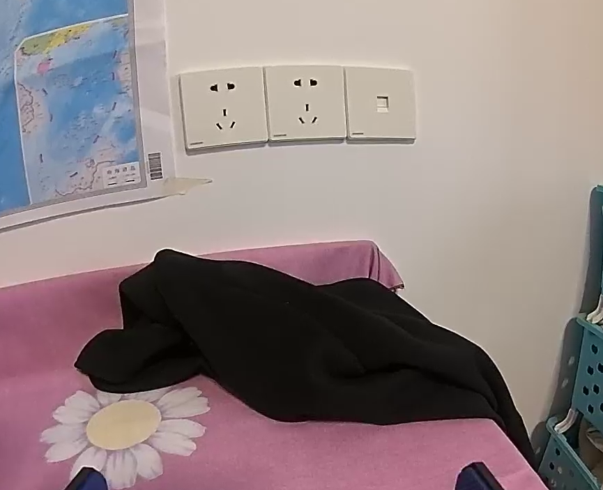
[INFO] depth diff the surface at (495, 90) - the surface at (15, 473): 27.4 cm
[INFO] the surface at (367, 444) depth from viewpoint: 25.7 cm
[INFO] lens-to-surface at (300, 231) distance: 50.0 cm
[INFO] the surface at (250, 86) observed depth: 44.4 cm
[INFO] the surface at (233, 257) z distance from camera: 48.1 cm
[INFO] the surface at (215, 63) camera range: 43.0 cm
